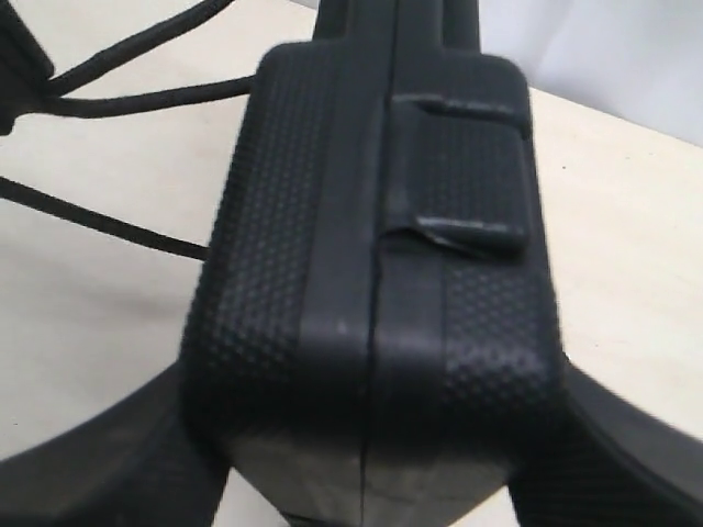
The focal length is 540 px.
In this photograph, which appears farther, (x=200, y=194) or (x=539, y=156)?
(x=539, y=156)

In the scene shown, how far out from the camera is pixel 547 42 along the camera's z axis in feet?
1.59

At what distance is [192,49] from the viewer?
1.412 feet

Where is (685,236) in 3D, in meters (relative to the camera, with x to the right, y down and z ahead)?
(0.248, -0.004, 0.404)

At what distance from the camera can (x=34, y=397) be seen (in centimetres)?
26.5

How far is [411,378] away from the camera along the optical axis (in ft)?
0.21

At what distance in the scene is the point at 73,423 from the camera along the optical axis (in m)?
0.26

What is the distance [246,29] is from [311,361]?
1.466 ft

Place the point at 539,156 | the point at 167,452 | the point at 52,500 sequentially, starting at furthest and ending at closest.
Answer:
the point at 539,156 → the point at 167,452 → the point at 52,500

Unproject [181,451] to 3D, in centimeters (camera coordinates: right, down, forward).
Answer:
(-2.5, 3.1, 8.1)

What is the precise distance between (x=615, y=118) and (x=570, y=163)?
8.5 centimetres

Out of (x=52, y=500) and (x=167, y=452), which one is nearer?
(x=52, y=500)

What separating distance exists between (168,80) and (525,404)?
1.313 ft

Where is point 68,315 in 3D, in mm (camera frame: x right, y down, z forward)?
(-150, 39, 291)

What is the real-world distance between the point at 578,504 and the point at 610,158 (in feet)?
1.38

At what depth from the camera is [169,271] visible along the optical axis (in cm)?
31.5

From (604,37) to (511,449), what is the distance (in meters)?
0.48

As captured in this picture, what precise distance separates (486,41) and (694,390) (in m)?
0.34

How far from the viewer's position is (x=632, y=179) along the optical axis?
43.2cm

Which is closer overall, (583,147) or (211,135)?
(211,135)

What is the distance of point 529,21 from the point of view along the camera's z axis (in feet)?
1.56

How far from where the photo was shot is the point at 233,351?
6.3 centimetres

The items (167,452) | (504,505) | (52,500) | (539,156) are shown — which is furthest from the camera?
(539,156)
